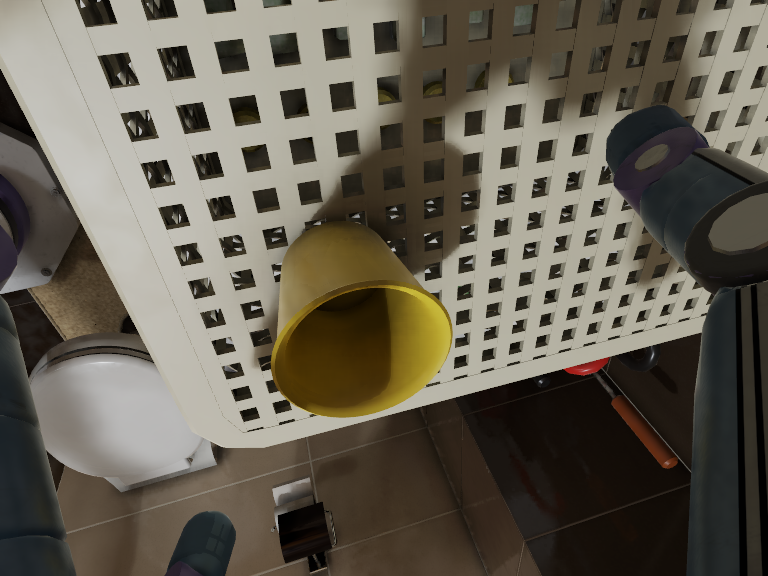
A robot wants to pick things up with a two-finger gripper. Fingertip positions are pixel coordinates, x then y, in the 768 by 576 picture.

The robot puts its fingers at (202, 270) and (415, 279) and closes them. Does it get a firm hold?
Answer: No

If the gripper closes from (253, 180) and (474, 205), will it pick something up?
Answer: No

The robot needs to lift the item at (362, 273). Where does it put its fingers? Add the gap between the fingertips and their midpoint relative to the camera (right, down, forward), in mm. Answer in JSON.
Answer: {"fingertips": [[245, 342], [449, 272]], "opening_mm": 90, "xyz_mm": [-15, 8, 199]}

